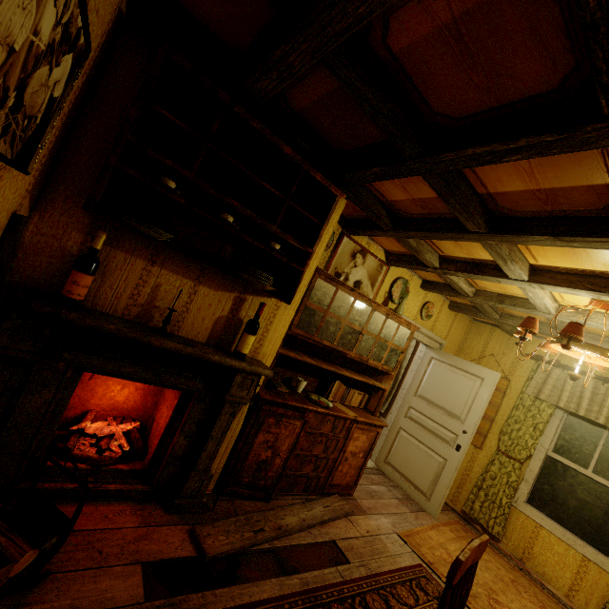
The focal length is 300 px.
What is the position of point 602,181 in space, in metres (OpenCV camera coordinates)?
(1.41, -0.58, 1.44)

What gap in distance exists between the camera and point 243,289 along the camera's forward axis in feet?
7.83

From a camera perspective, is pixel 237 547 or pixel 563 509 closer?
pixel 237 547

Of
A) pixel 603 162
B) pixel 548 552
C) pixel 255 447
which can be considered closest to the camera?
pixel 603 162

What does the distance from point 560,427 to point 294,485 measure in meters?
3.65

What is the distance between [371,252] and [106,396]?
3.09m

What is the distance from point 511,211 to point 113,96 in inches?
98.4

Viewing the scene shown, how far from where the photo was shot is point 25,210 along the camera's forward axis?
1.54 meters

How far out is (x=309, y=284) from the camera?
2.84 m

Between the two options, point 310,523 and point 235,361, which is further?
point 310,523

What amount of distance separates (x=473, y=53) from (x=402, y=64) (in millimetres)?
292

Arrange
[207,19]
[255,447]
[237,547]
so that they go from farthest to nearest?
1. [255,447]
2. [237,547]
3. [207,19]

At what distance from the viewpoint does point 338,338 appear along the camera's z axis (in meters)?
3.12

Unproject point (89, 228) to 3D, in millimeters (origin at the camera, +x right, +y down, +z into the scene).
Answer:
(-1264, -446, 1794)

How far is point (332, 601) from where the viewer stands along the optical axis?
7.00ft

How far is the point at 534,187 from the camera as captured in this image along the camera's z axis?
168 centimetres

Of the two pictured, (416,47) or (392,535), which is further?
(392,535)

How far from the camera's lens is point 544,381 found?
4.18 m

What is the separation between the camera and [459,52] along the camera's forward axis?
1.17m

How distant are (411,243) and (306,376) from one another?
184 centimetres

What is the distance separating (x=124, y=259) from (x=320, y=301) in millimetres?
1657

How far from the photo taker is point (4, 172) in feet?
3.51

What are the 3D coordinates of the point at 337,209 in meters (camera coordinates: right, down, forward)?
(0.29, -0.84, 2.69)
